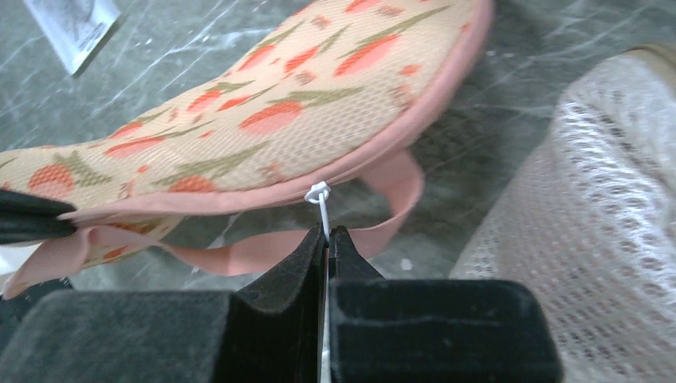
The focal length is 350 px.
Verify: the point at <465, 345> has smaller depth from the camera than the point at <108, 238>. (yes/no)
yes
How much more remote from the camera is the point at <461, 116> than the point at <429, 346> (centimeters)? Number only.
19.1
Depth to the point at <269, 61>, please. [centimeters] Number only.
21.5
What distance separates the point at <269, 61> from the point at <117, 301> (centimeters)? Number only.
20.5
